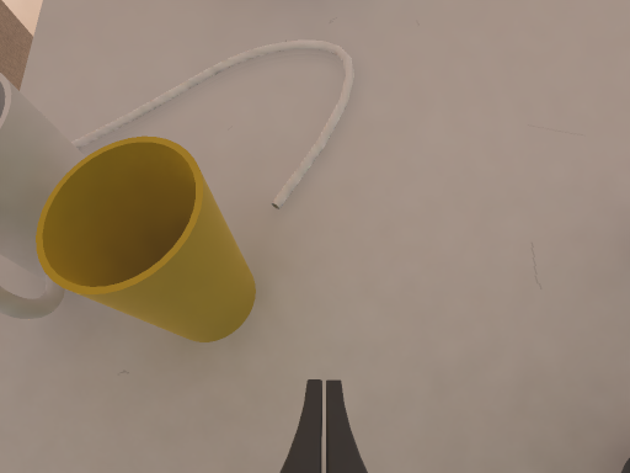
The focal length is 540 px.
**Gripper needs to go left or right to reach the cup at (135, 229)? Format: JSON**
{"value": "left"}

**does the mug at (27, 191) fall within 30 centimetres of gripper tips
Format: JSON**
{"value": true}

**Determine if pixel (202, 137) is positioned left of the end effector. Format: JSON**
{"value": true}

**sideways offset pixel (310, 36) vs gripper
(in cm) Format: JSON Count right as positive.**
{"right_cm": -1.0}

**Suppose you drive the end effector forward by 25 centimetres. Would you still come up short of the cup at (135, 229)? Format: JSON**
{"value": false}

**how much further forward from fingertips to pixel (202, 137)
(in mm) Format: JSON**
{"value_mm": 217}

